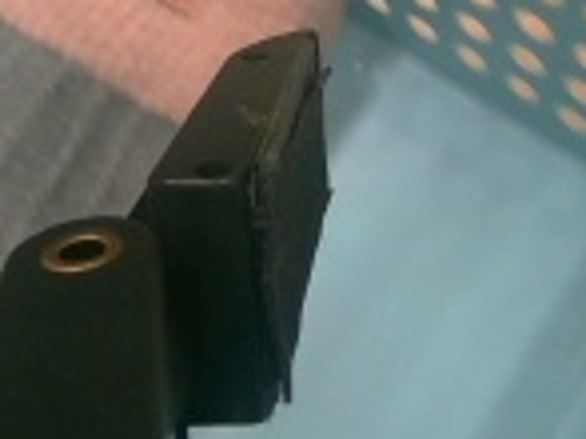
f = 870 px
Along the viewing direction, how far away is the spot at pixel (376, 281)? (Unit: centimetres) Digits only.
22.5
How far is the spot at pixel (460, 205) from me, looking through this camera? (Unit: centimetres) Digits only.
22.5
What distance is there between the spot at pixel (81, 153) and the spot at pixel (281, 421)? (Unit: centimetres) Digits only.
8.0
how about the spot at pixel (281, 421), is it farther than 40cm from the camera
No
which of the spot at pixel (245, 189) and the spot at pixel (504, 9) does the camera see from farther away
spot at pixel (504, 9)
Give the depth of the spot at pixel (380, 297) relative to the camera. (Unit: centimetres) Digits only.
22.3
